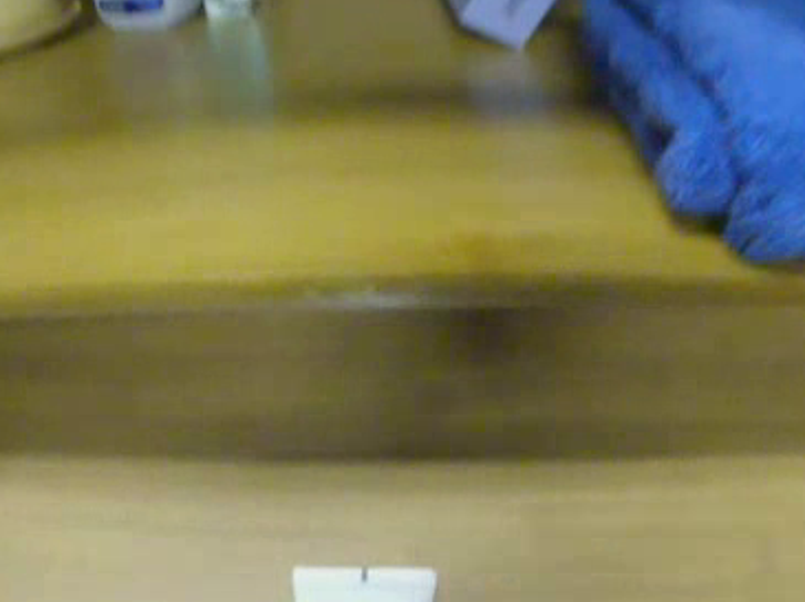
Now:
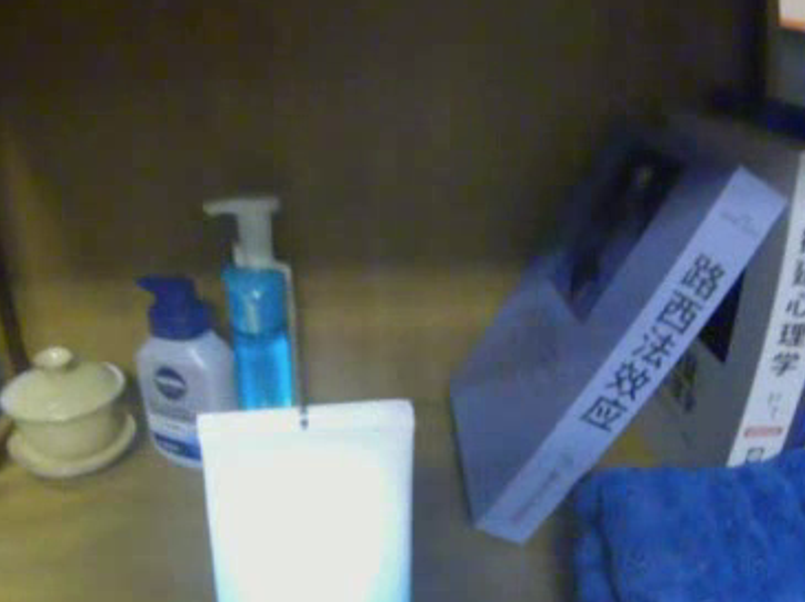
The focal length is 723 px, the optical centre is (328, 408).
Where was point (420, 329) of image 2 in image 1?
out of view
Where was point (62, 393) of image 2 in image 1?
out of view
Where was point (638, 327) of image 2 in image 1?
out of view
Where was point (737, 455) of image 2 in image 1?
out of view
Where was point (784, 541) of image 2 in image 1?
out of view
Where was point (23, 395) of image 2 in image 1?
out of view
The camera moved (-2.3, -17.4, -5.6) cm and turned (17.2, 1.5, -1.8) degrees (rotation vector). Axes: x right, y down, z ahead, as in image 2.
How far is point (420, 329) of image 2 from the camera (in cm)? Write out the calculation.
Same point in image 1: out of view, so can't triangulate
Depth ≈ 49.8 cm
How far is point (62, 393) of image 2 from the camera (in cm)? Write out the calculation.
Same point in image 1: out of view, so can't triangulate
Depth ≈ 43.2 cm
